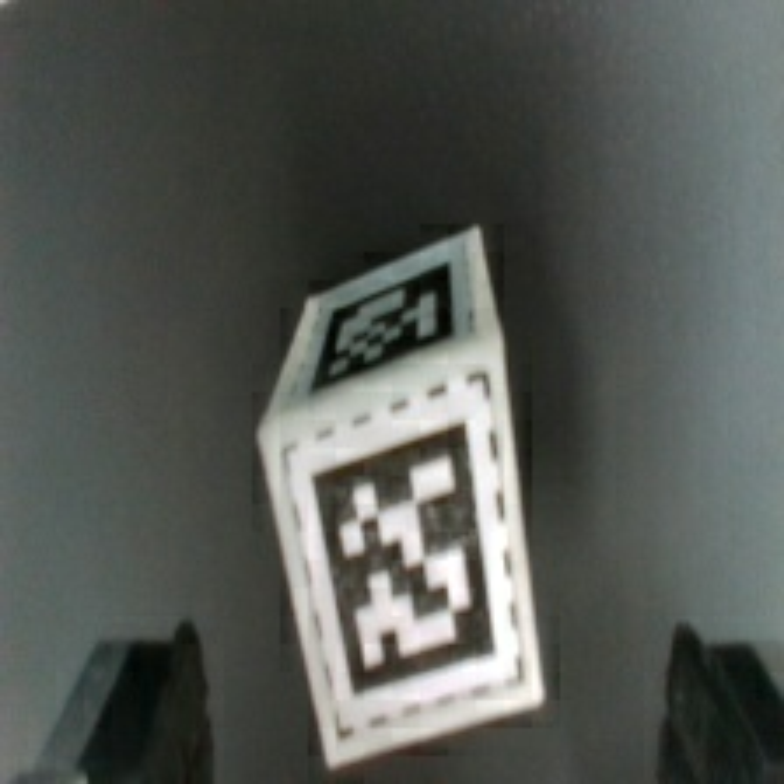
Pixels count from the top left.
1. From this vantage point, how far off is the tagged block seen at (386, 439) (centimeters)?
I'd estimate 6.8cm.
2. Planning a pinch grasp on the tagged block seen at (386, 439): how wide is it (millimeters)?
My estimate is 31mm.
